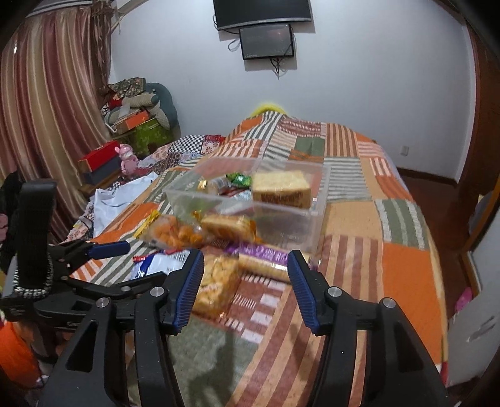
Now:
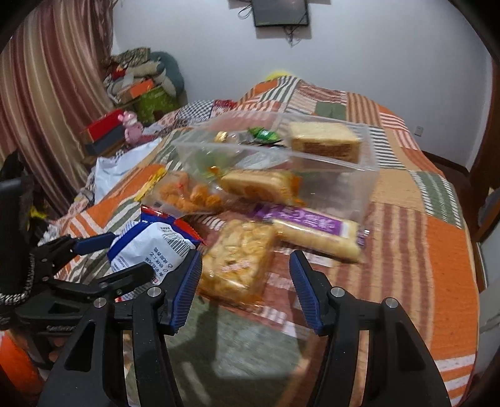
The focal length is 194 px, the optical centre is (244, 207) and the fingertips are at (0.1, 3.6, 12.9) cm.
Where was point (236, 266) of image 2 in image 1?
[207, 288]
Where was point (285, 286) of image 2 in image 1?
[245, 304]
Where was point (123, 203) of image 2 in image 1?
[123, 237]
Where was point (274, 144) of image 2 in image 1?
[248, 188]
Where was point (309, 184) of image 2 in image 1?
[270, 225]
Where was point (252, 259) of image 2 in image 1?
[219, 284]
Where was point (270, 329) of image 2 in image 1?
[232, 335]
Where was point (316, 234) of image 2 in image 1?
[271, 266]
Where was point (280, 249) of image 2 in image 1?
[245, 276]
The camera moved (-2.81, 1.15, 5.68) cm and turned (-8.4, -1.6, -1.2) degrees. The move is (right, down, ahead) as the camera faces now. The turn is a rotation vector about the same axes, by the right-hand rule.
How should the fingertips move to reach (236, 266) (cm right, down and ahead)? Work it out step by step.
Same point in image 1: (207, 288)
Lens distortion: too large to triangulate
Depth by eye ≈ 13.6 cm
Right of the camera = (x - centre x) · depth / focal length = (236 - 244) · 13.6 / 194 = -0.6 cm
Down from the camera = (y - centre y) · depth / focal length = (266 - 207) · 13.6 / 194 = 4.1 cm
From the fingertips = (right, down, depth) - fingertips = (-0.6, 4.1, 13.6) - (0.1, 3.6, 12.9) = (-0.7, 0.5, 0.7) cm
Between the fingers? maybe
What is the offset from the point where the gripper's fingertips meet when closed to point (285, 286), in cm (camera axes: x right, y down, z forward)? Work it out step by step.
Same point in image 1: (245, 304)
Lens distortion: too large to triangulate
Depth by eye ≈ 14.6 cm
Right of the camera ≈ 3.3 cm
Down from the camera ≈ 6.4 cm
From the fingertips = (right, down, depth) - fingertips = (3.3, 6.4, 14.6) - (0.1, 3.6, 12.9) = (3.2, 2.8, 1.7) cm
Between the fingers? no
